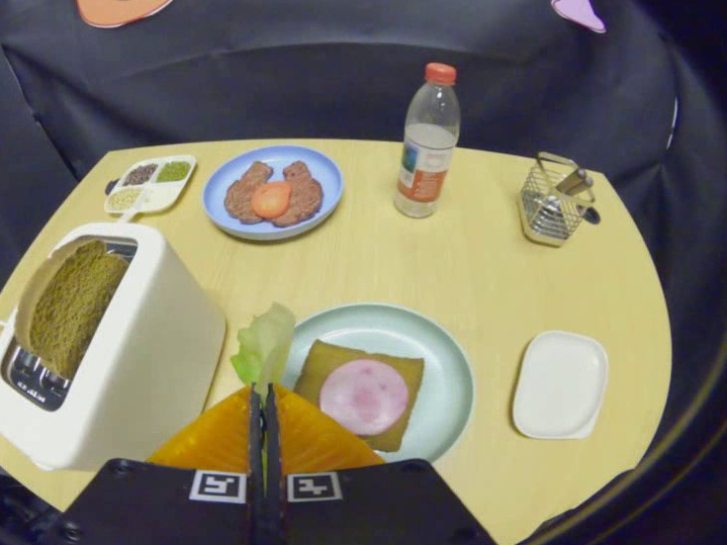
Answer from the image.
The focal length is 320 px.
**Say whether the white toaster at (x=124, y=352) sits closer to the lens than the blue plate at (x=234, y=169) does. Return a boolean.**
true

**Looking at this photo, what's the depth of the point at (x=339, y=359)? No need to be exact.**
28 centimeters

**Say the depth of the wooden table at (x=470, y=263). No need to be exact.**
40 centimeters

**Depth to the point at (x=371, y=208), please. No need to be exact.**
45 centimeters

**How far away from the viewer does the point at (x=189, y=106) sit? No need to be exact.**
53 centimeters

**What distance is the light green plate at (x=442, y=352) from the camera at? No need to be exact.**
30 centimeters

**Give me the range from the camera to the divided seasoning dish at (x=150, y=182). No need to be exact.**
42 centimeters

